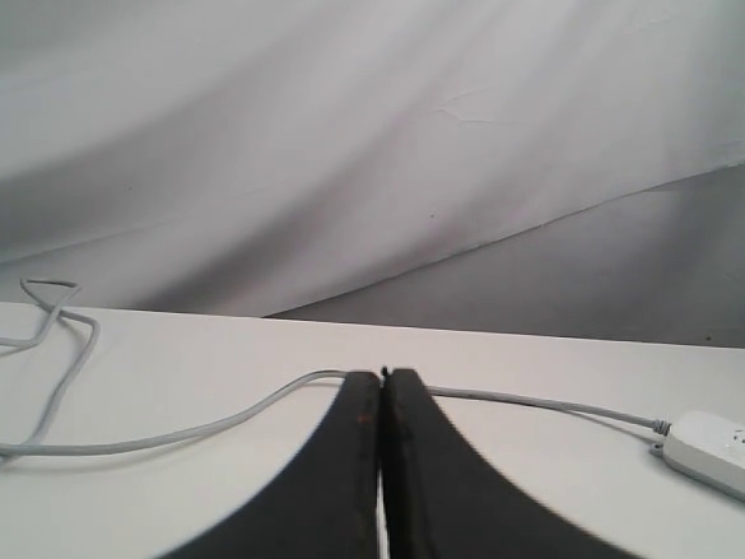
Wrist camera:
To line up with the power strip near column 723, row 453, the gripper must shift right.
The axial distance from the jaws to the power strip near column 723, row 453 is 29cm.
